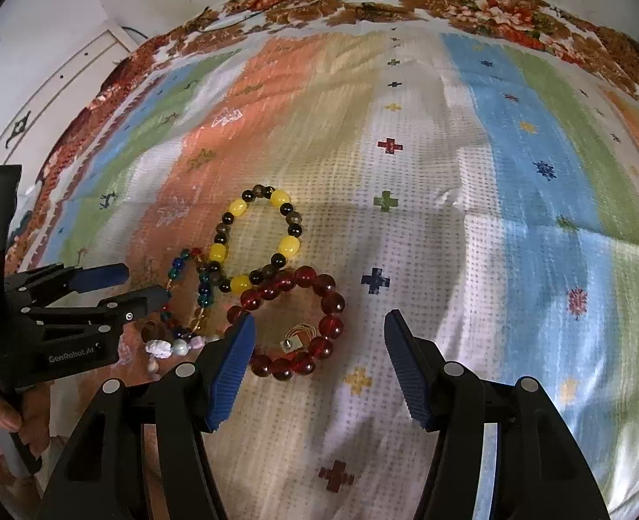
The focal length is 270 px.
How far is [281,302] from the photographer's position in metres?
0.167

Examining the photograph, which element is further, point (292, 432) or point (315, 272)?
point (315, 272)

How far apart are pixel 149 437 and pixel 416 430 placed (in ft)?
0.591

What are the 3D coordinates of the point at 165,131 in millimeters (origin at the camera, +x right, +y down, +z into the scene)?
(-221, -180, 311)

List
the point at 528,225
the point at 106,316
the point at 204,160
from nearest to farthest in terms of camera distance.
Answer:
the point at 106,316
the point at 528,225
the point at 204,160

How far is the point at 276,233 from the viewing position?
0.621 ft

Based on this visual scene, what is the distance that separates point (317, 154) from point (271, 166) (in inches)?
1.62

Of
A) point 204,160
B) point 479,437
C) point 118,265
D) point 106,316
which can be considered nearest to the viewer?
point 479,437

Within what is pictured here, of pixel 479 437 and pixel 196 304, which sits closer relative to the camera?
pixel 479 437

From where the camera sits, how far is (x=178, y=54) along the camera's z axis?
52.5 centimetres

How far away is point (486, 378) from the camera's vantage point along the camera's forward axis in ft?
0.391

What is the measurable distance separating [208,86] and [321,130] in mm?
265

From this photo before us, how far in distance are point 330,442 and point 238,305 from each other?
103 mm

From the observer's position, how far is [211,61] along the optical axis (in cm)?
41.5

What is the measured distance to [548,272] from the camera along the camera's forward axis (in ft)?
0.430

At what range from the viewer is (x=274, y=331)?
0.524 feet

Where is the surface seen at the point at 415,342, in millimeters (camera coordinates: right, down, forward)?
(34, 30, 90)

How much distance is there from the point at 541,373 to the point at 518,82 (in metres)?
0.347

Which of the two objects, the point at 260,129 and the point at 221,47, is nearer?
the point at 260,129

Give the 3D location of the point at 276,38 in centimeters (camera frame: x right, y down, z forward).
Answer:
(-8.4, -42.4, 38.8)

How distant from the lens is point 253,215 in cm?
20.2

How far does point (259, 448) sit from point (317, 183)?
0.185 meters

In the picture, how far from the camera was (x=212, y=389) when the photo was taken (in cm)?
7.0
